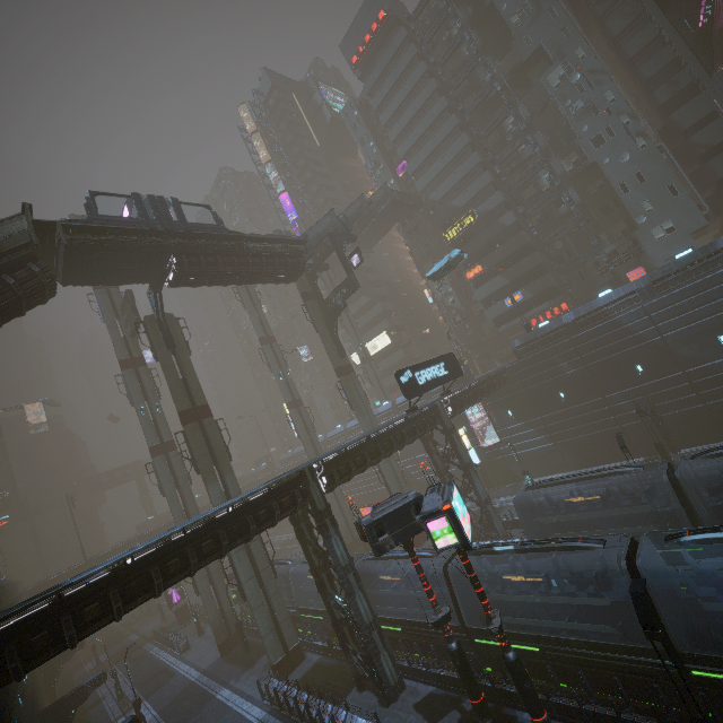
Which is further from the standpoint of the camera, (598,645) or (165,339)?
(165,339)

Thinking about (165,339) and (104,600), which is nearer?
(104,600)

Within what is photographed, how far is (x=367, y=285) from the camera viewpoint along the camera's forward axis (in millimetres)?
65812

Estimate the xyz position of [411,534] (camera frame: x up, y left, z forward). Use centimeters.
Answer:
(-670, -194, 1397)

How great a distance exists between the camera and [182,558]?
1441 centimetres

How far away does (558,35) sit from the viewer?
131 feet

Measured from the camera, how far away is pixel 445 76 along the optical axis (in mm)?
47094

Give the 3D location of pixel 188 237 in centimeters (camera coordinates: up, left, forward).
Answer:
(886, 1242, 2589)

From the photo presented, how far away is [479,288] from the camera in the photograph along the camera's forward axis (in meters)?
48.5

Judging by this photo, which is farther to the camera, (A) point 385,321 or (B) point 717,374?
(A) point 385,321

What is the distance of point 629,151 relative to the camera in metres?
37.8

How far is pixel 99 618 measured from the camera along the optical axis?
12500mm

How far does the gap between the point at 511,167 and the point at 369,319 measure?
31.1 meters

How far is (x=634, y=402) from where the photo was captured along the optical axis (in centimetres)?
2767

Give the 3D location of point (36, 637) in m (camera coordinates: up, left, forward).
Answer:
(-8.63, 10.14, 11.29)

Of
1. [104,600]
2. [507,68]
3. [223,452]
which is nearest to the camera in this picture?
[104,600]

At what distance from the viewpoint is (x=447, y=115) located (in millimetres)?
47312

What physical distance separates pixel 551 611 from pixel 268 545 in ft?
206

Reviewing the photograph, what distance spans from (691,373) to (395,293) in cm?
4596

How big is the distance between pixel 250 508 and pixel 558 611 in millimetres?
14504

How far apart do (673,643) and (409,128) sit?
57.9 meters

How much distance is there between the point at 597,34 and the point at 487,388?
173 feet

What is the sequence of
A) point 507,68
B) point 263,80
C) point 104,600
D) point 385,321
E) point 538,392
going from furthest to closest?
point 263,80, point 385,321, point 507,68, point 538,392, point 104,600
